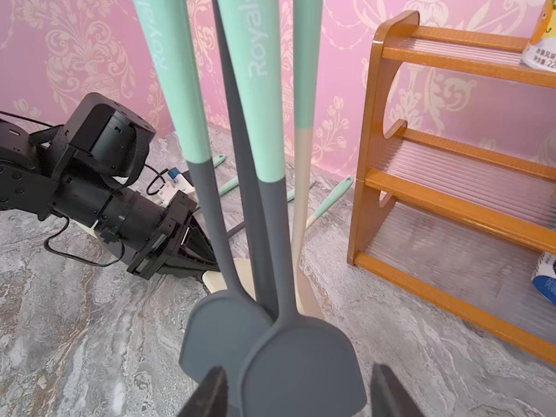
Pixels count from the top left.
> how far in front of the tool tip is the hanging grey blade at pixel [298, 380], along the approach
8.6 cm.
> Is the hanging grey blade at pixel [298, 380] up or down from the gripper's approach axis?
Down.
